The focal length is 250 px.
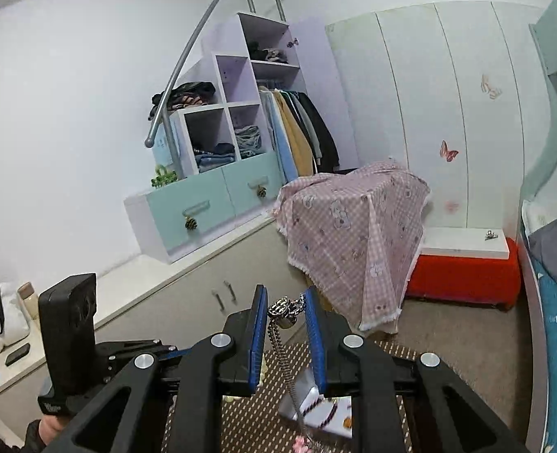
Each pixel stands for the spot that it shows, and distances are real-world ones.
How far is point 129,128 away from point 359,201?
1.183 metres

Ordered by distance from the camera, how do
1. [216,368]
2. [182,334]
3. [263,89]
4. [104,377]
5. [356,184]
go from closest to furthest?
[216,368] < [104,377] < [182,334] < [356,184] < [263,89]

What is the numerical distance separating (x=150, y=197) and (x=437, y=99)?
1.582m

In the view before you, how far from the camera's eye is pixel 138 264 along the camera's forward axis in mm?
1055

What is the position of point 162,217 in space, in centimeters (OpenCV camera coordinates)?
(-44.8, -3.6, 90.2)

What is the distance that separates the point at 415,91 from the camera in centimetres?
120.3

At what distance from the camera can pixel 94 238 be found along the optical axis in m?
1.003

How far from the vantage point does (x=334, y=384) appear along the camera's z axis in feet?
0.195

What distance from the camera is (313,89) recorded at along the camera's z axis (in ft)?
5.015

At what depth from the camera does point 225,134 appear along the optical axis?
1160mm

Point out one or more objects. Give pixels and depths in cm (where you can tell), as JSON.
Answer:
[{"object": "grey jewelry box", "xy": [322, 410], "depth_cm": 32.3}, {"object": "silver chain necklace", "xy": [278, 343]}]

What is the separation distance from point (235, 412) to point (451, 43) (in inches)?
72.82

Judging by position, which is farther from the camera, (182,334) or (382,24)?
(382,24)

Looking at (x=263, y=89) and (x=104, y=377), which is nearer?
(x=104, y=377)

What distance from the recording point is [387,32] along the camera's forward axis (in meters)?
1.120

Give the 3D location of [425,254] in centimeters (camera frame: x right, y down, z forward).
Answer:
(84.1, 16.0, 127.4)

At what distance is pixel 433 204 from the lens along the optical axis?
1.418m

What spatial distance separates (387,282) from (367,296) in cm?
10.7
